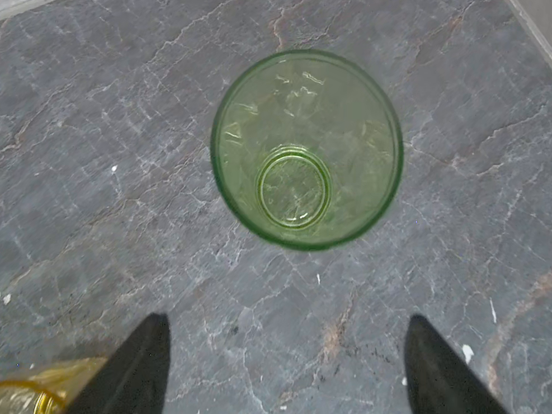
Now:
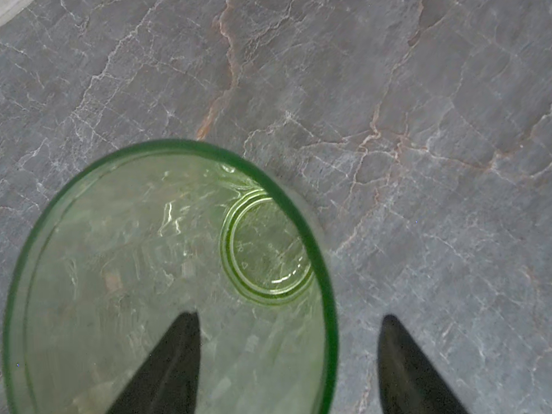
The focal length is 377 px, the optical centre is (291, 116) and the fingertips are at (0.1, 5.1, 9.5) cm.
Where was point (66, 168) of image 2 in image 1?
[131, 105]
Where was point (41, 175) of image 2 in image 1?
[107, 106]
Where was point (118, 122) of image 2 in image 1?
[182, 80]
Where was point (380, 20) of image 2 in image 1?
[390, 52]
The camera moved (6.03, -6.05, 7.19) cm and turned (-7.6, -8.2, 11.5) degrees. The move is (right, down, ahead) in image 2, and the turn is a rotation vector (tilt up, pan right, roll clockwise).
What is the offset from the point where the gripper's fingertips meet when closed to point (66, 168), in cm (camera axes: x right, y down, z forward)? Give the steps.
Match in image 1: (131, 105)
Lens distortion: small
Corrected for the turn = (131, 105) rotated by (7.6, 8.2, -11.5) degrees = (186, 82)
Disparity in x = 186 - 66 = 120 px
Pixels from centre = 186 - 291 = -105 px
Depth = (focal length * move right - pixels from centre * move ahead) / disparity = (377 * 6.03 - (-105) * 7.19) / 120 = (2273.31 - (-754.95)) / 120 = 3028.26 / 120 = 25.2 cm
Right of the camera ≈ -15.1 cm
Down from the camera ≈ 3.2 cm
Offset = (right, down, depth) - fingertips = (-15.1, 3.2, 25.2) - (0.1, 5.1, 9.5) = (-15.2, -1.9, 15.7) cm
Would the fingertips close on that exact spot? no
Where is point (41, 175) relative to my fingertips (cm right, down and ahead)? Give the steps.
Match in image 1: (107, 106)
Lens distortion: small
Corrected for the turn = (107, 106) rotated by (7.6, 8.2, -11.5) degrees = (165, 88)
Disparity in x = 165 - 41 = 124 px
Pixels from centre = 165 - 291 = -126 px
Depth = (focal length * move right - pixels from centre * move ahead) / disparity = (377 * 6.03 - (-126) * 7.19) / 124 = (2273.31 - (-905.94)) / 124 = 3179.25 / 124 = 25.6 cm
Right of the camera ≈ -17.0 cm
Down from the camera ≈ 3.7 cm
Offset = (right, down, depth) - fingertips = (-17.0, 3.7, 25.6) - (0.1, 5.1, 9.5) = (-17.1, -1.4, 16.1) cm
Would the fingertips close on that exact spot? no
